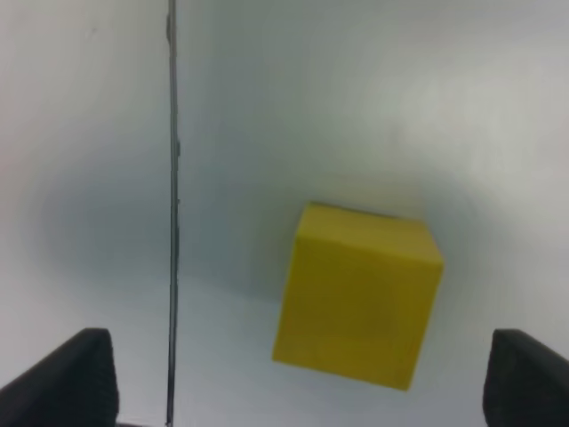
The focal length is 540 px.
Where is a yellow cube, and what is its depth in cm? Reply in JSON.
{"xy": [359, 299], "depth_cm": 15.0}
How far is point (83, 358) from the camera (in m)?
0.10
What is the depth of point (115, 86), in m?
0.18
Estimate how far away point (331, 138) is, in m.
0.18
